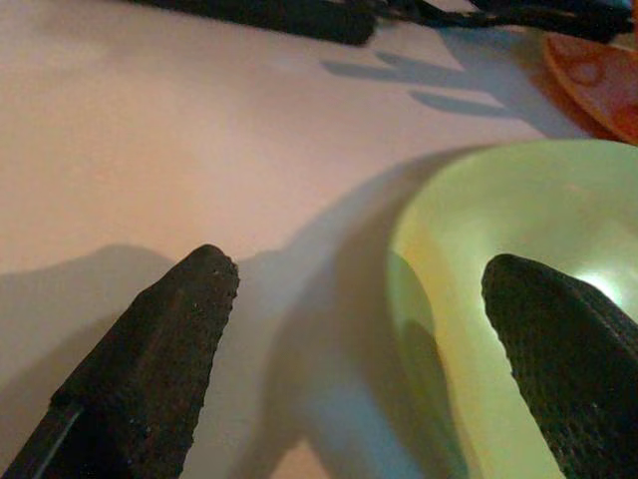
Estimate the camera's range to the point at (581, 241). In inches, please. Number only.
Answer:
6.3
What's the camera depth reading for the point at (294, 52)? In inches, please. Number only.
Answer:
8.7
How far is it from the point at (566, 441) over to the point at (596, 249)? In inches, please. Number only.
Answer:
4.6
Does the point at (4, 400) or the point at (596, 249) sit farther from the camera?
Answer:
point at (596, 249)
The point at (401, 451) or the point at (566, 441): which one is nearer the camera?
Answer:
point at (566, 441)
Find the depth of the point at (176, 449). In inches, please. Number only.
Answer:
2.7
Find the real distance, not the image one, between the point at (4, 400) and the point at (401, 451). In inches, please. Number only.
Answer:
3.7
